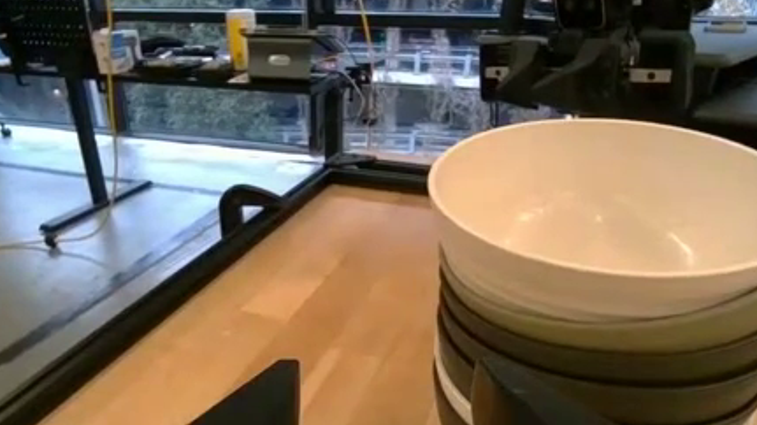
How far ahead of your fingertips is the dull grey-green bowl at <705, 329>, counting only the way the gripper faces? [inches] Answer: 3.5in
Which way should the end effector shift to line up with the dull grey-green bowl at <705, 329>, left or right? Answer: right
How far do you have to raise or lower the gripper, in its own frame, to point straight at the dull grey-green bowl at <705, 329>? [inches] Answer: down 1.1in
